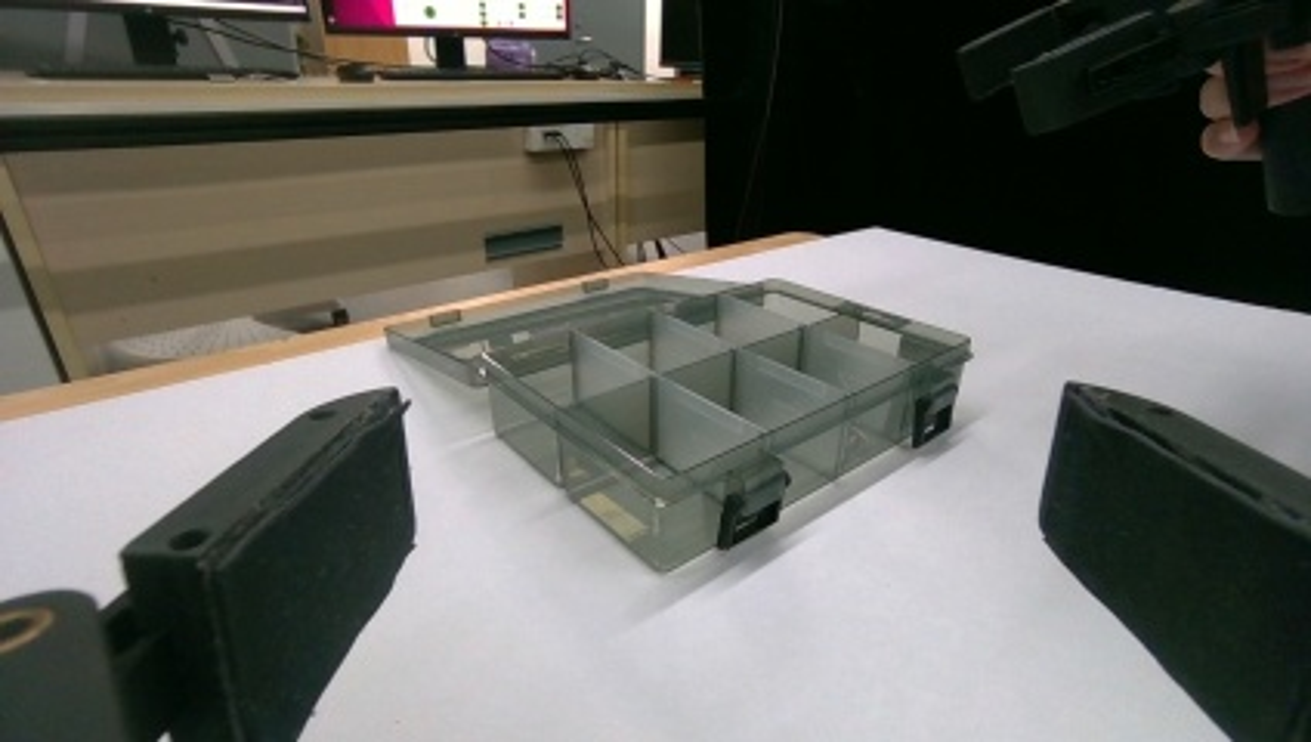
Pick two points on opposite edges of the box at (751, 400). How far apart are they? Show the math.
True span ≈ 21.3 cm
Edge pixels: (515, 450), (969, 356)
Span in the image = sqrt((969 - 515)^2 + (450 - 356)^2) = 464 px
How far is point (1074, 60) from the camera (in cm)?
21.2
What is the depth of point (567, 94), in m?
1.40
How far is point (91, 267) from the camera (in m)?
1.11
